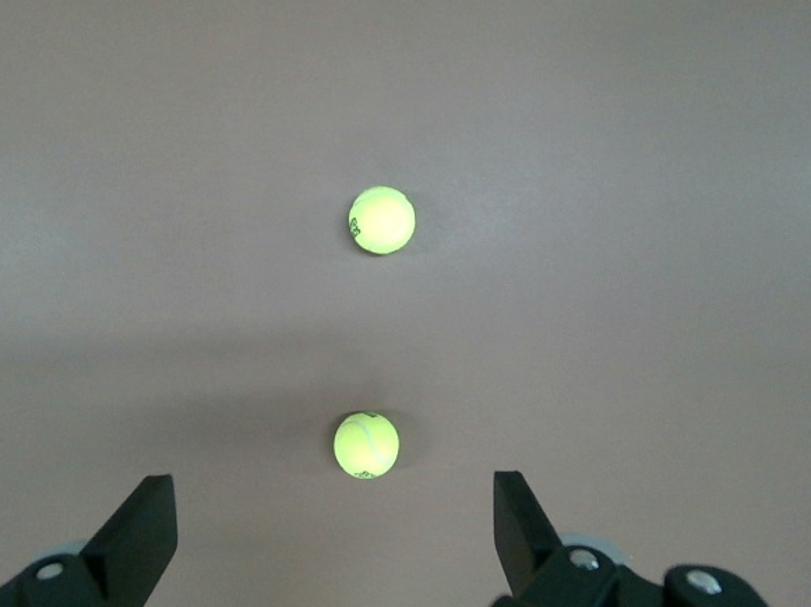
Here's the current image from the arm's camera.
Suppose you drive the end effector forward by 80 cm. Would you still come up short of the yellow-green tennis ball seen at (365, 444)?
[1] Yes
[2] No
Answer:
2
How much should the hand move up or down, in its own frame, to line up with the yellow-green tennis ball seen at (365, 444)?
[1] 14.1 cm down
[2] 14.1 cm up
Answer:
1
